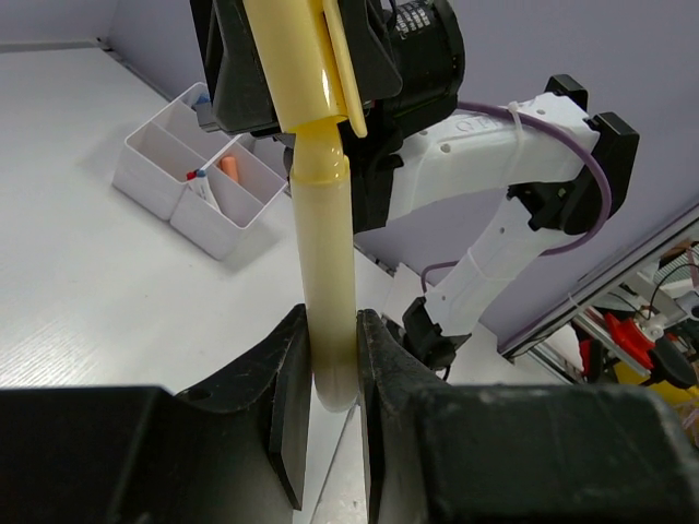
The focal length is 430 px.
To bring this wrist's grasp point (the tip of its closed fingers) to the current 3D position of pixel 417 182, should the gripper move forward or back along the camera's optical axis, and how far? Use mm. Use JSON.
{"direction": "forward", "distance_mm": 162}

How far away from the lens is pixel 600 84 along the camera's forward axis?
2.135 ft

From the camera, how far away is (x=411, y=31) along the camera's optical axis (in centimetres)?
23.5

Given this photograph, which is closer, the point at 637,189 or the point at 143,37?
the point at 637,189

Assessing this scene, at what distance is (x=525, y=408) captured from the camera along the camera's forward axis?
0.033 meters

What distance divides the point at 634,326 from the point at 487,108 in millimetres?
1210

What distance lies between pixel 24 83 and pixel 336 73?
72.3cm

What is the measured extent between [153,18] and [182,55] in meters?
0.081

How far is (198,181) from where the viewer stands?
542 mm

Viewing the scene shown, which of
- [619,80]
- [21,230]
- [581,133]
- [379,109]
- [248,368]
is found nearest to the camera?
[248,368]

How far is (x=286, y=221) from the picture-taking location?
767mm

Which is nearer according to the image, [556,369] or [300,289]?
[300,289]

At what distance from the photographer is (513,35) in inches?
25.53

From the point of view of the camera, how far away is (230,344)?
52.0cm

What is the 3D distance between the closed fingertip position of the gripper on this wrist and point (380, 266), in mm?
739

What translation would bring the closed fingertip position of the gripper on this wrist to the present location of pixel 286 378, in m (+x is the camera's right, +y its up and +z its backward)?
(-0.007, -0.006, 0.065)

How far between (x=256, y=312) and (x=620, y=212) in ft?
2.082

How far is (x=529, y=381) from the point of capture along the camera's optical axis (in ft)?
2.822

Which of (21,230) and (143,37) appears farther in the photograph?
(143,37)

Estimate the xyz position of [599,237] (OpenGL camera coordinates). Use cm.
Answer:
(44.3, 5.5, -76.3)

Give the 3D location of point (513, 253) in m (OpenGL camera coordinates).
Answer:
(0.170, 0.015, -0.450)

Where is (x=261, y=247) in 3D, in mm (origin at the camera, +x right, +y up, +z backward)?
(-144, 33, -677)

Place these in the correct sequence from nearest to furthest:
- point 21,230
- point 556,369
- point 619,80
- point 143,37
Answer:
point 21,230 < point 619,80 < point 143,37 < point 556,369

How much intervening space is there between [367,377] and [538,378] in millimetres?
913

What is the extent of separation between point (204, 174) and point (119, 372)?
0.849 ft

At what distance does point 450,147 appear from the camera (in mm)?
309

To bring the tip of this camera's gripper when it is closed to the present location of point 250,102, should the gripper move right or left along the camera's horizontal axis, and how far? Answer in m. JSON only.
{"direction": "left", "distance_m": 0.027}
